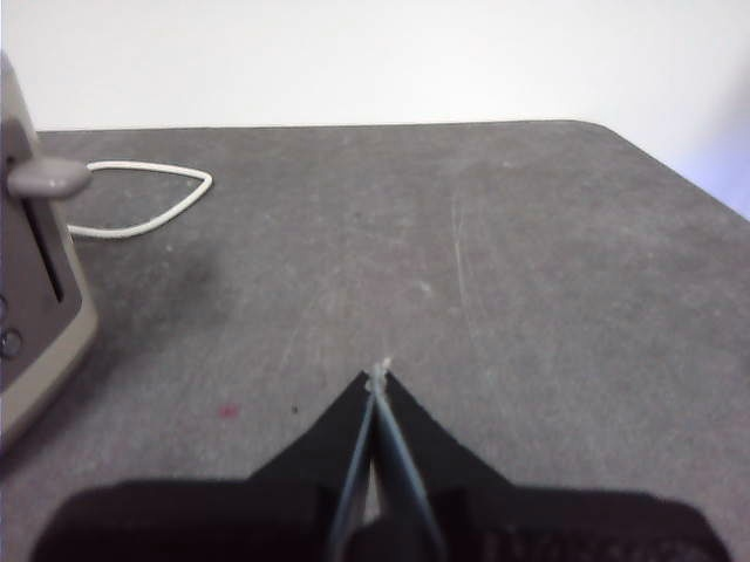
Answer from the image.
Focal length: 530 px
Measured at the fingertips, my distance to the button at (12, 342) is 20.7 cm.
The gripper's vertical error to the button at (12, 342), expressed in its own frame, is 4.4 cm down.
